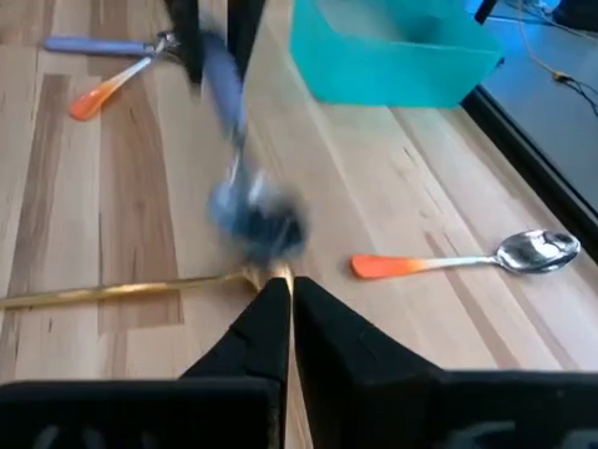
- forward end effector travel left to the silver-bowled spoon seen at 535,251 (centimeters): 16.4
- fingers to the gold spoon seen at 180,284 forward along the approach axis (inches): 4.2
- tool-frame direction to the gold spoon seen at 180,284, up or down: down
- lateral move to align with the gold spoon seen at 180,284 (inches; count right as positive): -2.1
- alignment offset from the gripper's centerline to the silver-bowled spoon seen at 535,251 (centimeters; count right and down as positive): 18.9, 6.2
